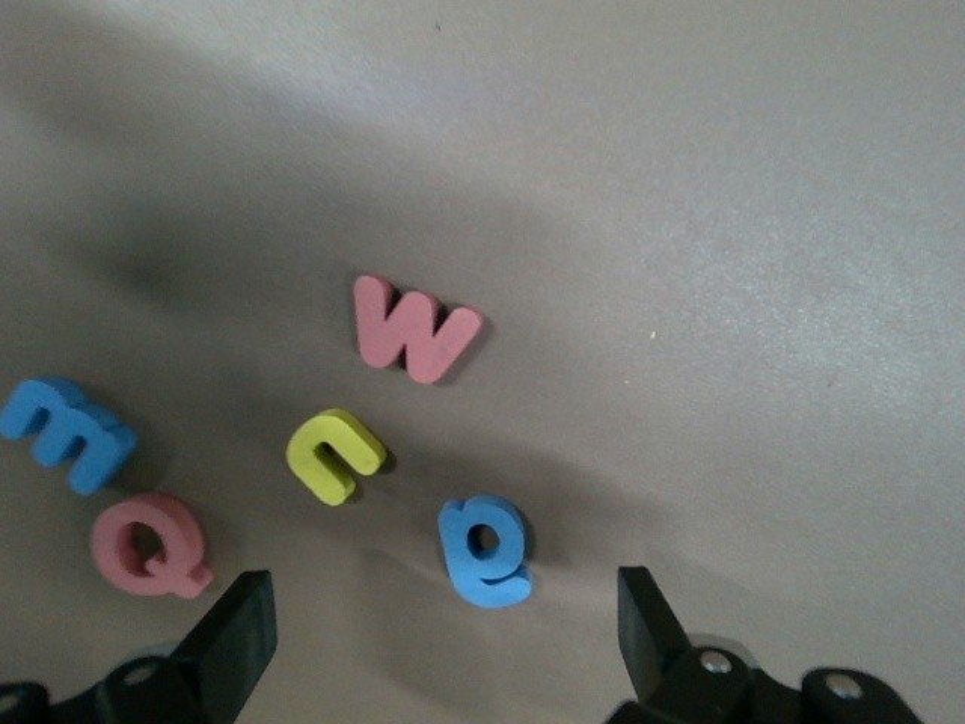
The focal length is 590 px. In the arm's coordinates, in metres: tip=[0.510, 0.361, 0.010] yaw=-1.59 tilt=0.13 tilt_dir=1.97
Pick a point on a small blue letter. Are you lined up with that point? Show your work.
Small blue letter: pixel (486, 554)
Where the gripper would land: (452, 560)
Gap right in the image ~ 0.010 m
Gap up in the image ~ 0.001 m
Image right, in the arm's axes = (cos(yaw), sin(yaw)) = (cos(-1.59), sin(-1.59)) = (-0.019, -1.000)
Image up, in the arm's axes = (-sin(yaw), cos(yaw)) = (1.000, -0.019)
Move = gap right * image right + gap up * image up = 0.010 * (-0.019, -1.000) + 0.001 * (1.000, -0.019) = (0.001, -0.010) m
New position = tip + move = (0.510, 0.361) + (0.001, -0.010) = (0.511, 0.351) m
Length of the move = sqrt(0.001**2 + (-0.010)**2) = 0.010 m
Lined up (within 0.02 m)? 0.010 < 0.02, so yes
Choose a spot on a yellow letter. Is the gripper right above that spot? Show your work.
Yellow letter: pixel (335, 454)
Where the gripper would land: (452, 560)
Gap right in the image ~ -0.037 m
Gap up in the image ~ 0.030 m
Image right, in the arm's axes = (cos(yaw), sin(yaw)) = (cos(-1.59), sin(-1.59)) = (-0.019, -1.000)
Image up, in the arm's axes = (-sin(yaw), cos(yaw)) = (1.000, -0.019)
Move = gap right * image right + gap up * image up = -0.037 * (-0.019, -1.000) + 0.030 * (1.000, -0.019) = (0.031, 0.036) m
New position = tip + move = (0.510, 0.361) + (0.031, 0.036) = (0.541, 0.397) m
Length of the move = sqrt(0.031**2 + 0.036**2) = 0.048 m
Lined up (within 0.02 m)? 0.048 >= 0.02, so no
